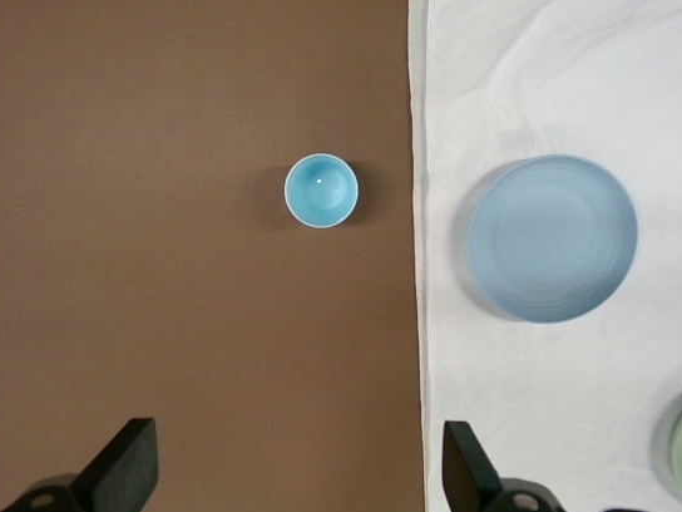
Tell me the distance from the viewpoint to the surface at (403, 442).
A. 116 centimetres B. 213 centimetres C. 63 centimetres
C.

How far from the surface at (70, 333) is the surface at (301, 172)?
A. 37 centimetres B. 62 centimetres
A.

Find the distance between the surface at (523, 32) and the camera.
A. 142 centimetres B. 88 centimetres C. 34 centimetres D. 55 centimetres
D.

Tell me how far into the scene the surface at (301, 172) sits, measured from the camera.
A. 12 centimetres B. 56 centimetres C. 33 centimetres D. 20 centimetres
B.

